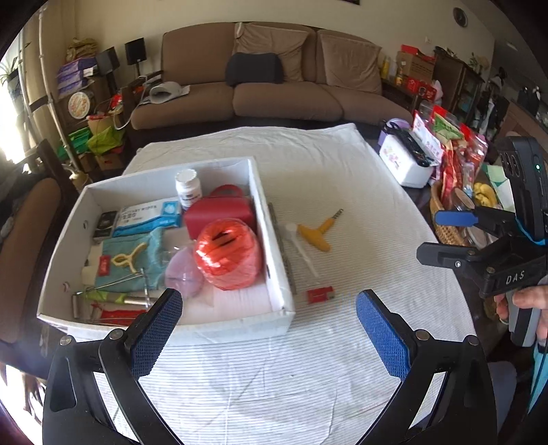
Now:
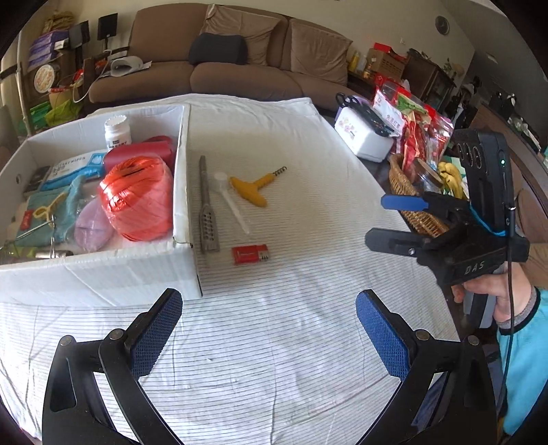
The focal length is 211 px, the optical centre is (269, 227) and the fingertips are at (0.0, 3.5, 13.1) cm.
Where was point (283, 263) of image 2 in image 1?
[345, 300]
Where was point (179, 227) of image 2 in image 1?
[285, 299]
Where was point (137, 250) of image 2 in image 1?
[258, 318]
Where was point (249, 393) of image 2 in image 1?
[317, 397]
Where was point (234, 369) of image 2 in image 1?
[307, 381]
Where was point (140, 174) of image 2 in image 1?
[234, 243]
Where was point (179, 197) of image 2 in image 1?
[280, 272]
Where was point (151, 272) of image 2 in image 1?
[262, 327]
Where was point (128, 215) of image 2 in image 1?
[227, 277]
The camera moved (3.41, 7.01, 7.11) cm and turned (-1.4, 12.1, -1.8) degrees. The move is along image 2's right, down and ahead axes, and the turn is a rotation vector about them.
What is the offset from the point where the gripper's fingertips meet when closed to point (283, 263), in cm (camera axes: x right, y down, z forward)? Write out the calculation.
In image 1: (345, 300)
Lens distortion: too large to triangulate
Depth ~ 27.7 cm
Right of the camera ~ 1.9 cm
Down from the camera ~ 4.9 cm
From the fingertips = (right, down, depth) - fingertips = (1.9, 4.9, 27.7) - (0.0, 3.5, 13.1) = (1.9, 1.4, 14.6) cm
Would closing now pinch that exact spot? no
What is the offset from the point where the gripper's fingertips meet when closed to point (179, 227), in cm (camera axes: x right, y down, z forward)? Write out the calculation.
In image 1: (285, 299)
Lens distortion: small
With the camera's turn undone = (285, 299) rotated by (1.4, -12.1, 1.8) degrees = (238, 294)
Shift in y = 294 - 227 = 67 px
Pixels from centre = 294 - 227 = 67 px
Depth = (focal length * move down - pixels from centre * move ahead) / shift = (211 * 7.01 - 67 * 7.11) / 67 = (1479.11 - 476.37) / 67 = 1002.74 / 67 = 15.0 cm
Right of the camera ~ -6.8 cm
Down from the camera ~ 0.0 cm
From the fingertips = (right, down, depth) - fingertips = (-6.8, 0.0, 15.0) - (0.0, 3.5, 13.1) = (-6.8, -3.5, 1.9) cm
Would closing now pinch that exact spot? no
